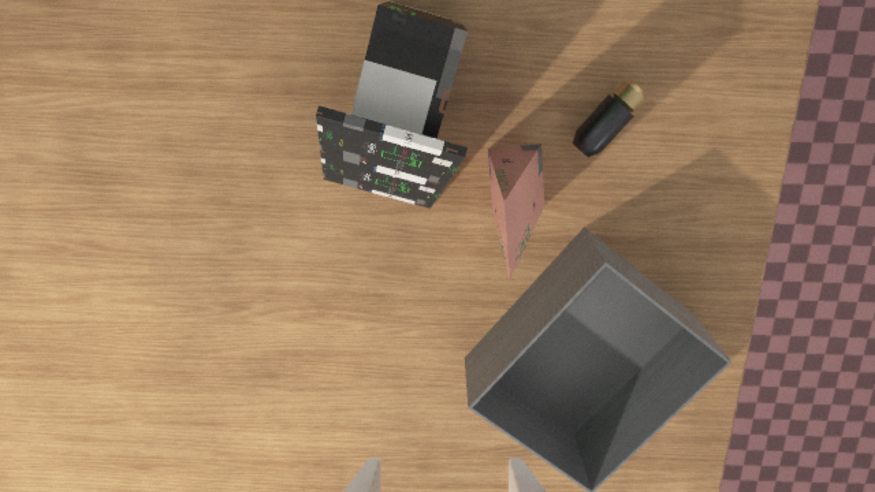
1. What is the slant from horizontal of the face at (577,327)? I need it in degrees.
0
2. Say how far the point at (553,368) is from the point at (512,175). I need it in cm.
17
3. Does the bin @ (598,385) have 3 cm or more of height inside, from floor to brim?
yes
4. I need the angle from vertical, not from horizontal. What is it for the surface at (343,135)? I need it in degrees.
28
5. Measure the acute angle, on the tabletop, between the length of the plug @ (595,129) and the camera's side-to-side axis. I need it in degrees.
50
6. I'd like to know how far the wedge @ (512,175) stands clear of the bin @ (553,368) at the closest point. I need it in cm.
3
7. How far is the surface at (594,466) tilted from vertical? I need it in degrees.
0
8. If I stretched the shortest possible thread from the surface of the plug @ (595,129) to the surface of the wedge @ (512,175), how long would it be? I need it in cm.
2
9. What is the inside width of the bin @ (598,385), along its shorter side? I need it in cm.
10
